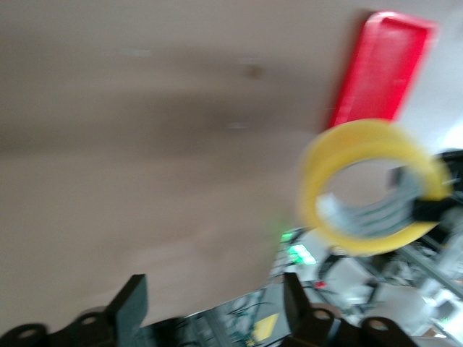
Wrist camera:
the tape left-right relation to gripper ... right
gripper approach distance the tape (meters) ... 0.170
